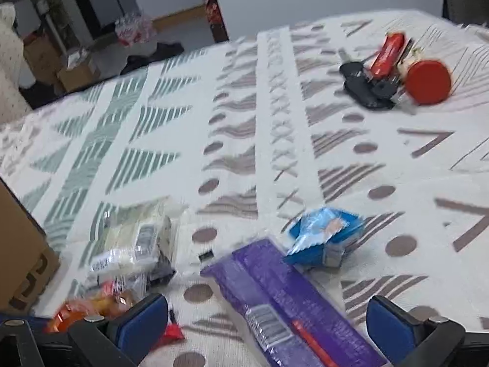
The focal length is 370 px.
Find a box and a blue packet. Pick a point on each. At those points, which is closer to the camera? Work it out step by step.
Box: at (45, 61), depth ≈ 180.0 cm
Blue packet: at (325, 233), depth ≈ 19.2 cm
Compare the depths: 19.2 < 180.0
Closer to the camera: blue packet
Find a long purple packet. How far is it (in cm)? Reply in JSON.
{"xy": [267, 291], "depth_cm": 17.9}
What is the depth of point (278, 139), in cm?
30.7
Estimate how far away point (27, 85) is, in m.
1.527
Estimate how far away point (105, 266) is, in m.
0.220
